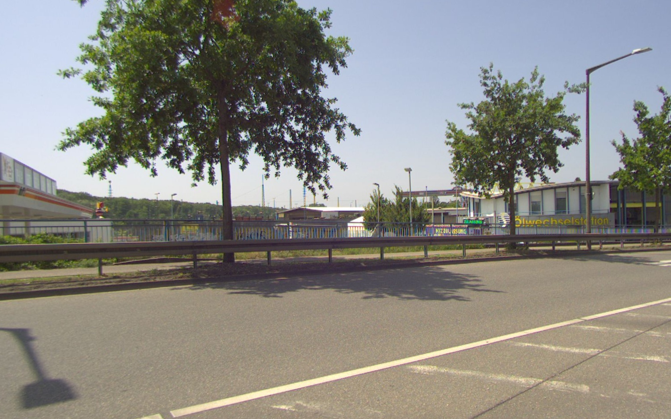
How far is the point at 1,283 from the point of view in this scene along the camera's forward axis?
25.4ft

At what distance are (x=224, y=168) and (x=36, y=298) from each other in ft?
16.6

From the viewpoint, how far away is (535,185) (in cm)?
4350

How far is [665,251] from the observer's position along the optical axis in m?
19.7

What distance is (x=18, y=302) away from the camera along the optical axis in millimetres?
7130

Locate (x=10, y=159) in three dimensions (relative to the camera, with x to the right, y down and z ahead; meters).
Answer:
(-13.23, -1.95, 18.01)

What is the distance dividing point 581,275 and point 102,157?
12548 mm

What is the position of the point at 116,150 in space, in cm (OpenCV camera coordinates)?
(-553, -142, 1114)

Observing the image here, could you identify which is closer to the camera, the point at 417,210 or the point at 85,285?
the point at 85,285

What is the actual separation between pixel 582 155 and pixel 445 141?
7.99m

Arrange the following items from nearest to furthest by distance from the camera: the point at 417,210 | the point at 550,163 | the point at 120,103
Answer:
the point at 120,103 < the point at 550,163 < the point at 417,210

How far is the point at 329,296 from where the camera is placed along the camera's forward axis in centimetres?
777

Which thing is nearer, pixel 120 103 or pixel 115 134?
pixel 120 103

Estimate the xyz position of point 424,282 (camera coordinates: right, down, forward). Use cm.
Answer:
(201, 160, 985)

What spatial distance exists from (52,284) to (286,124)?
298 inches

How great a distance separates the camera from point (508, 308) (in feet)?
23.8

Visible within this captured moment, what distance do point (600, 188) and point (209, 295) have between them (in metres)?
45.4

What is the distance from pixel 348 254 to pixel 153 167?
686 centimetres

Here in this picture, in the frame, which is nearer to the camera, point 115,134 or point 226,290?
point 226,290

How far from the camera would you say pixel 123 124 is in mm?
10924

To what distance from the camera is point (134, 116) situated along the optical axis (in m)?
10.1

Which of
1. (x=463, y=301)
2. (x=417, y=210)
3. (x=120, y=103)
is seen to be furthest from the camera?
(x=417, y=210)

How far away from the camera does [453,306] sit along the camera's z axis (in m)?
7.39
